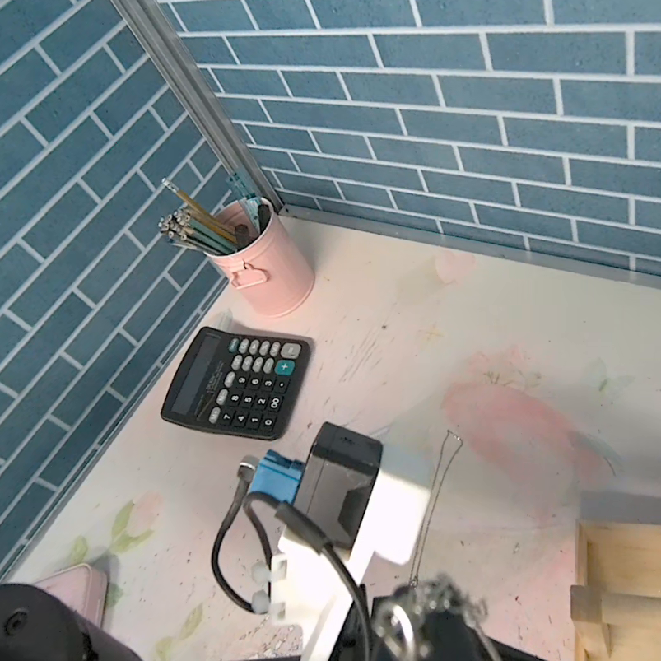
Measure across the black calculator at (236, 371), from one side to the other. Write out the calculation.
True span ~ 11.5 cm
Opposite edges: (228, 433), (242, 334)
Span in pixels = sqrt((242 - 228)**2 + (433 - 334)**2) = 100 px
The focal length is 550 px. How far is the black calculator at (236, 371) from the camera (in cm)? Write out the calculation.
Distance from the camera = focal length * true span / span in pixels = 550 * 11.5 / 100 = 63.2 cm
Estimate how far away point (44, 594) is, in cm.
16.6
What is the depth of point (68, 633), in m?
0.160
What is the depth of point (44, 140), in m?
0.614
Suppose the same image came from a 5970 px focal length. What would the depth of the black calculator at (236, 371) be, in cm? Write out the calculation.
Distance from the camera = focal length * true span / span in pixels = 5970 * 11.5 / 100 = 686.5 cm
